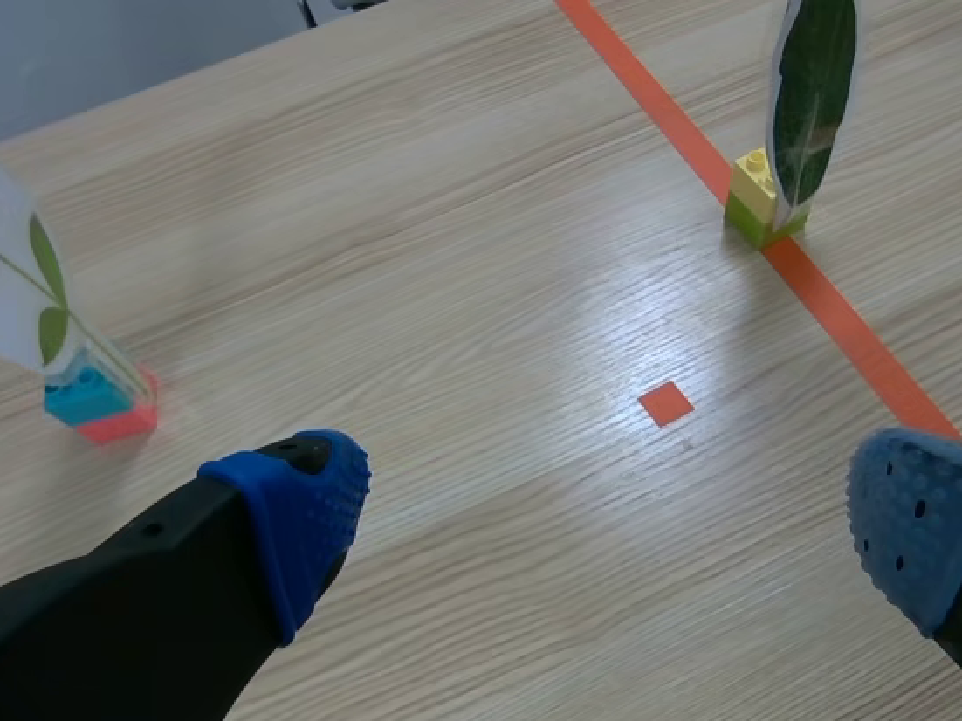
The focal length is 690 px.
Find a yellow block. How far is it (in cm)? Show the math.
Position in the image: (751, 182)
Endpoints: (744, 156), (762, 222)
Size in pixels = √((762 − 744)² + (222 − 156)²) = 68 px
Physical size ≈ 3.4 cm
Depth = focal length × physical size ÷ size in pixels = 690 × 3.4 ÷ 68 = 34.5 cm
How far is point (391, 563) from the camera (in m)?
0.313
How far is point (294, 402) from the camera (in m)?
0.355
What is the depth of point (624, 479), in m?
0.321
